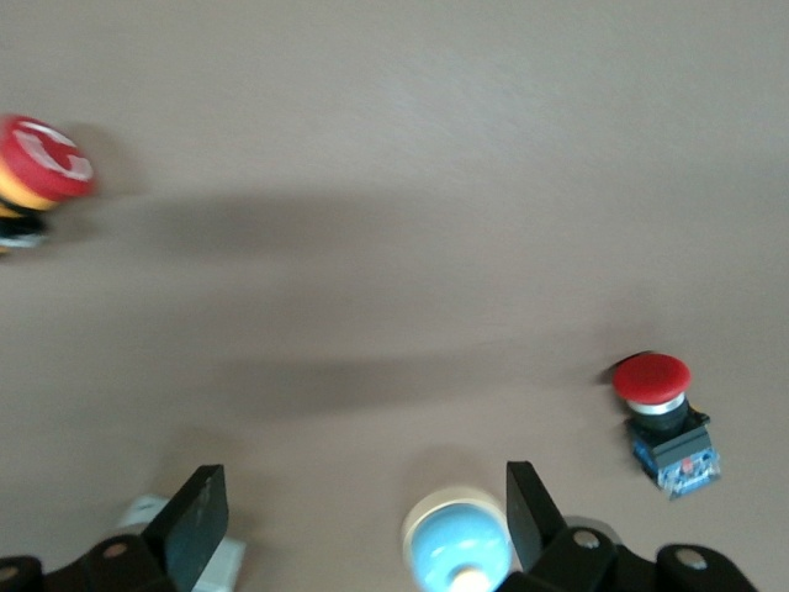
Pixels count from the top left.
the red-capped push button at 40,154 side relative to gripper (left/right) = left
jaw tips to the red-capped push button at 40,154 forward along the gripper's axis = 45 millimeters
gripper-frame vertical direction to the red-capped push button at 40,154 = up
